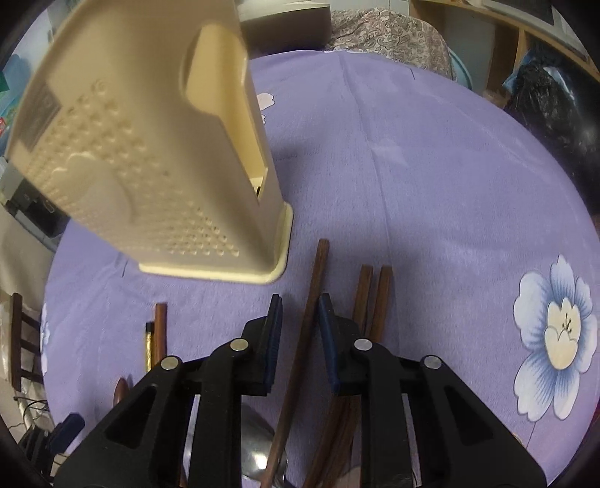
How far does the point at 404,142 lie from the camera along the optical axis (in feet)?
0.595

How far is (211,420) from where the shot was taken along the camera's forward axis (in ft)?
0.141

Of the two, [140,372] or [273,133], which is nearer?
[140,372]

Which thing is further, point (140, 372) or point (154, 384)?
point (140, 372)

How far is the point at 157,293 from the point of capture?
0.488 ft

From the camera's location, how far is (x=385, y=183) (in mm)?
163

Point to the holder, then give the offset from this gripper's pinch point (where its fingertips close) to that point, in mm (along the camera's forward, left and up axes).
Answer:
(168, 169), offset (-71, 40, 58)

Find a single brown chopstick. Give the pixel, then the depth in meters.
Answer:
[312, 285], 0.132 meters

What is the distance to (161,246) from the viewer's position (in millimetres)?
114

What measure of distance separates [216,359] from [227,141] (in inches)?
2.89

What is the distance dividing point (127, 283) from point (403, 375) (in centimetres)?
20.8

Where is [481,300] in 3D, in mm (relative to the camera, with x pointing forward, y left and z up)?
(107, -113, -36)

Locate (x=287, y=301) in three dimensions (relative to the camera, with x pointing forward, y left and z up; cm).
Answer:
(13.2, 0.7, -3.4)

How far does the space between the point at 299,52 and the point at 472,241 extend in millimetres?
431

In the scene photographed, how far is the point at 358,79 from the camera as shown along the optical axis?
254 mm

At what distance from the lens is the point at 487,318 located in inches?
3.97

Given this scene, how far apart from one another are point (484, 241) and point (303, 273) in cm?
13.0

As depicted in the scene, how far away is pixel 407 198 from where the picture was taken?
0.153 metres

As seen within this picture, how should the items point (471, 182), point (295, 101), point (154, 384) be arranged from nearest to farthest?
point (154, 384), point (471, 182), point (295, 101)
